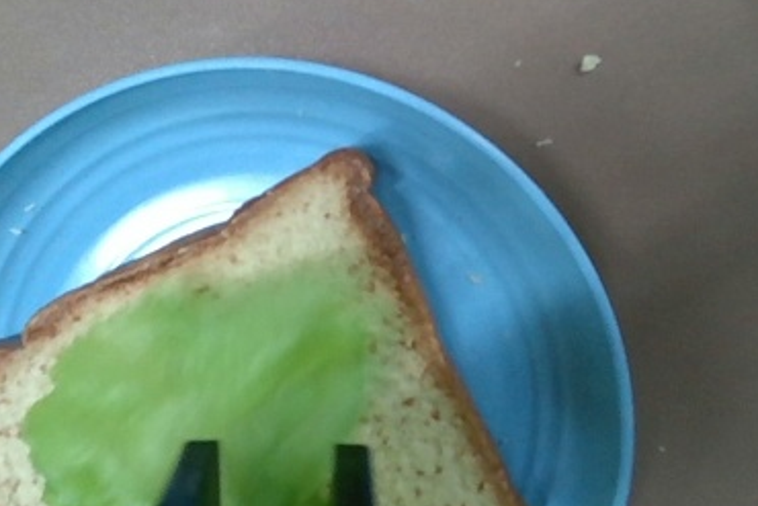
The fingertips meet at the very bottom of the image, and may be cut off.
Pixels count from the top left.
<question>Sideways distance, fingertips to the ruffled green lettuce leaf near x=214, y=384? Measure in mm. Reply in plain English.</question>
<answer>To line the gripper up with the ruffled green lettuce leaf near x=214, y=384, it needs to move 18 mm to the left.</answer>
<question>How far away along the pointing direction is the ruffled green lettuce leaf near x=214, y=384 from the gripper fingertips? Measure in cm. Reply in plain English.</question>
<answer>The remaining forward travel before the fingers are even with the ruffled green lettuce leaf near x=214, y=384 is 3.8 cm.</answer>
